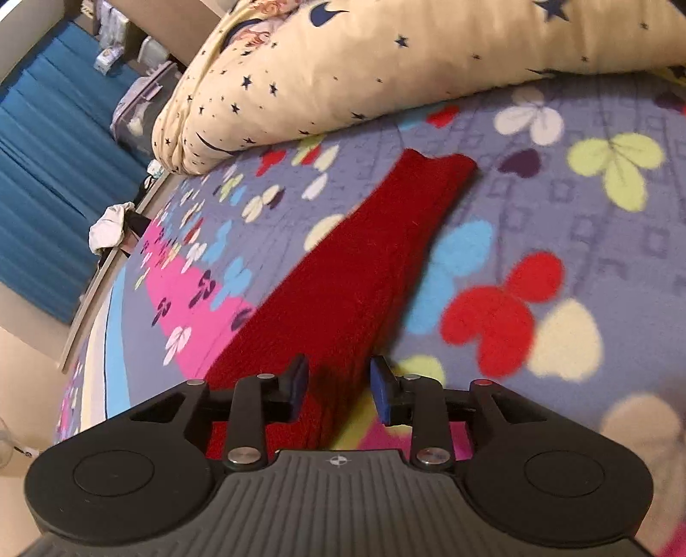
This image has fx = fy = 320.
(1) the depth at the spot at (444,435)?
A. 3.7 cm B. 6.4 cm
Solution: B
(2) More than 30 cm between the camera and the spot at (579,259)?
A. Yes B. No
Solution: B
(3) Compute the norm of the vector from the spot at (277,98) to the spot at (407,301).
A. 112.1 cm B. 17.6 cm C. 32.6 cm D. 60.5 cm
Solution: C
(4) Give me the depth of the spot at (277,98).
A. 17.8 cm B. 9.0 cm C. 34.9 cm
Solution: C
